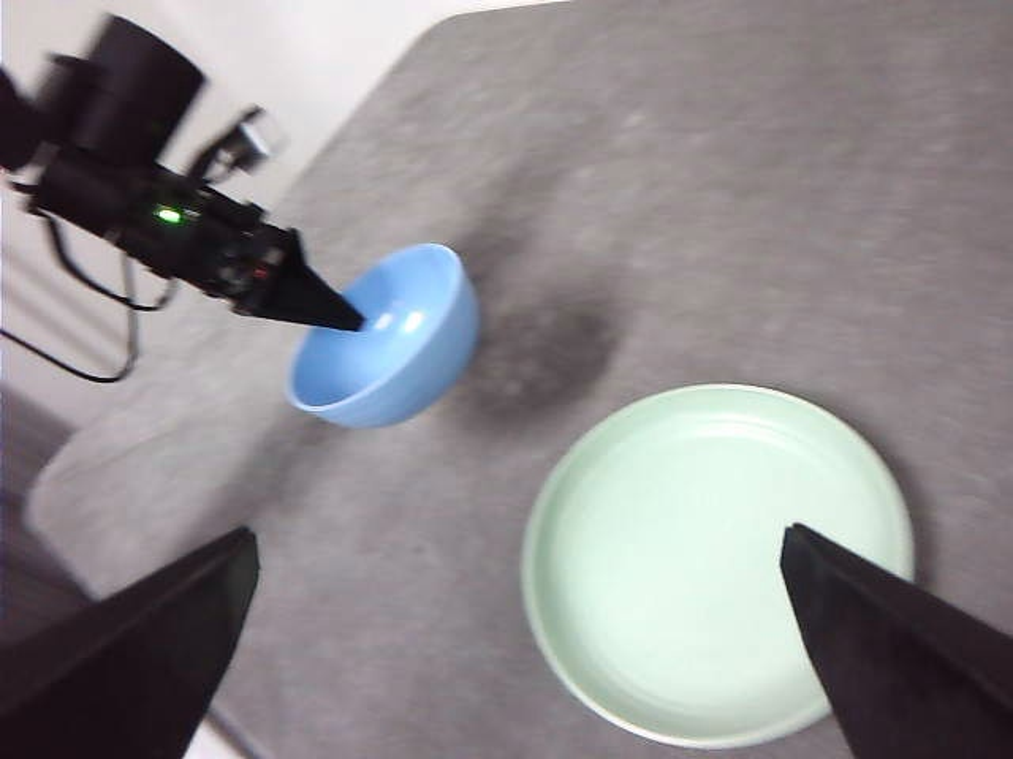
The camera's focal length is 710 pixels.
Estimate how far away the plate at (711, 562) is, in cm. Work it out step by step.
Physical span ≈ 20.0 cm
Opposite edges: (609, 722), (808, 402)
Apparent span = √((808 − 609)² + (722 − 402)²) = 377 px
Depth = focal length × physical span ÷ apparent span = 710 × 20.0 ÷ 377 = 37.7 cm
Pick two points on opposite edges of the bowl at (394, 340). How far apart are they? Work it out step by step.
Physical span ≈ 12.6 cm
Opposite edges: (327, 421), (461, 261)
Apparent span = √((461 − 327)² + (421 − 261)²) = 209 px
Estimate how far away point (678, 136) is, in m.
0.619
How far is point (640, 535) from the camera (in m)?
0.418
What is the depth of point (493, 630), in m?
0.430
